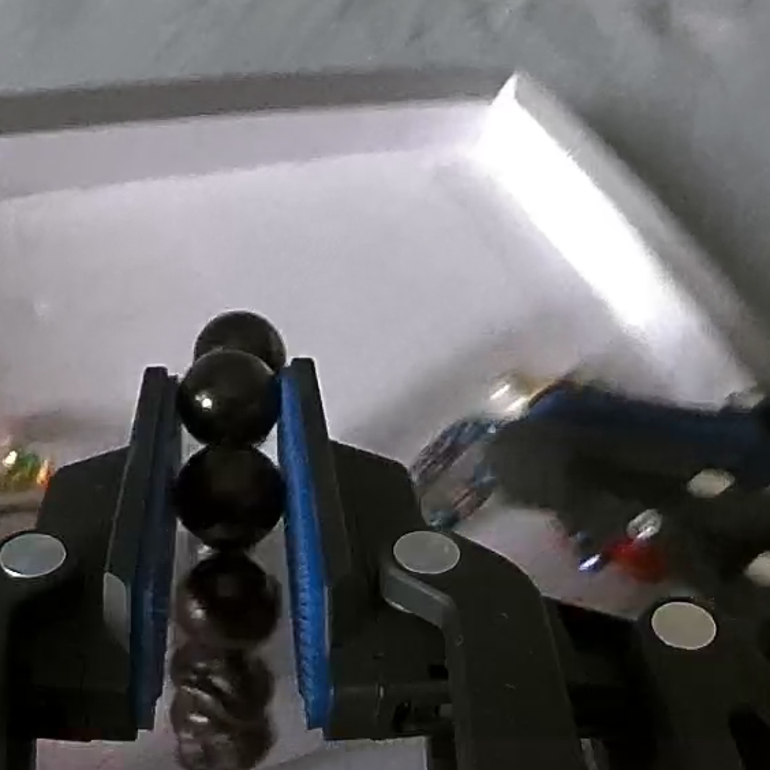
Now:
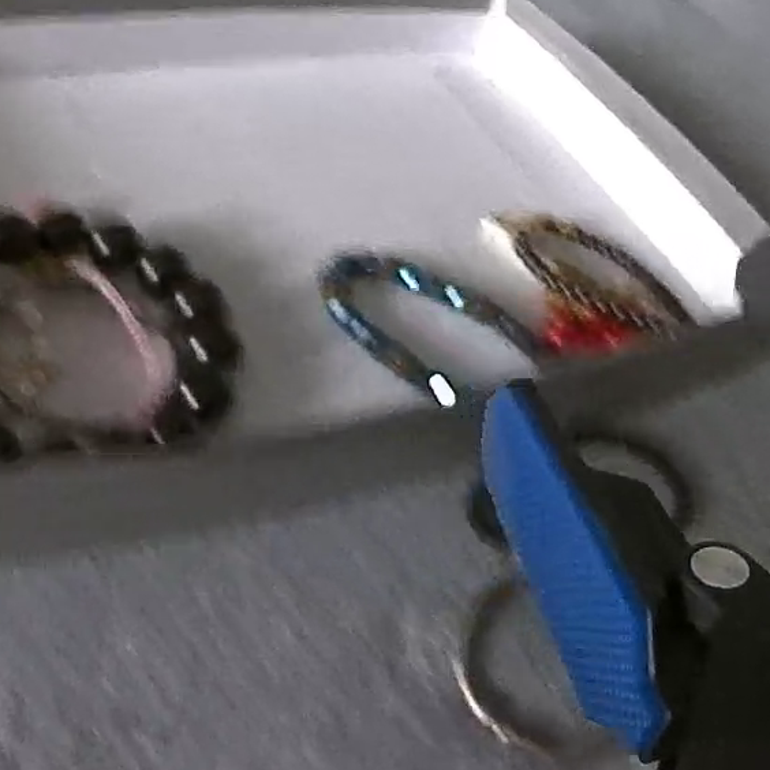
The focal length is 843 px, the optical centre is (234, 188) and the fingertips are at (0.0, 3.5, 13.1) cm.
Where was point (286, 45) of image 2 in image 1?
[267, 148]
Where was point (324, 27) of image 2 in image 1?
[310, 127]
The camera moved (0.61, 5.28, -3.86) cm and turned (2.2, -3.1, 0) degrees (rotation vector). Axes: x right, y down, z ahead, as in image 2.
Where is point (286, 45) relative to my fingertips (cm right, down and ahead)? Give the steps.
Match in image 1: (267, 148)
Lens distortion: small
With the camera's turn undone = (267, 148) rotated by (-2.2, 3.1, 0) degrees = (313, 180)
Shift in y = 180 − 45 = 135 px
Pixels from centre = 180 − 188 = -8 px
Depth = (focal length × move down − pixels from centre × move ahead) / shift = (843 × 5.28 − (-8) × (-3.86)) / 135 = (4451.04 − 30.88) / 135 = 4420.16 / 135 = 32.7 cm
Right of the camera = (x − centre x) × depth / focal length = (286 − 234) × 32.7 / 843 = 2.0 cm
Down from the camera = (y − centre y) × depth / focal length = (45 − 188) × 32.7 / 843 = -5.5 cm
Offset = (right, down, depth) − fingertips = (2.0, -5.5, 32.7) − (0.0, 3.5, 13.1) = (2.0, -9.0, 19.6) cm
If I closed now, would that point be between the fingertips? no
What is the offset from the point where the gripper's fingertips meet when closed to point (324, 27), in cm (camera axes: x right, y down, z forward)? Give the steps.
Match in image 1: (310, 127)
Lens distortion: small
With the camera's turn undone = (310, 127) rotated by (-2.2, 3.1, 0) degrees = (356, 159)
Shift in y = 159 − 27 = 132 px
Pixels from centre = 159 − 188 = -29 px
Depth = (focal length × move down − pixels from centre × move ahead) / shift = (843 × 5.28 − (-29) × (-3.86)) / 132 = (4451.04 − 111.94) / 132 = 4339.1 / 132 = 32.9 cm
Right of the camera = (x − centre x) × depth / focal length = (324 − 234) × 32.9 / 843 = 3.5 cm
Down from the camera = (y − centre y) × depth / focal length = (27 − 188) × 32.9 / 843 = -6.3 cm
Offset = (right, down, depth) − fingertips = (3.5, -6.3, 32.9) − (0.0, 3.5, 13.1) = (3.5, -9.8, 19.8) cm
If I closed now, would that point be between the fingertips? no
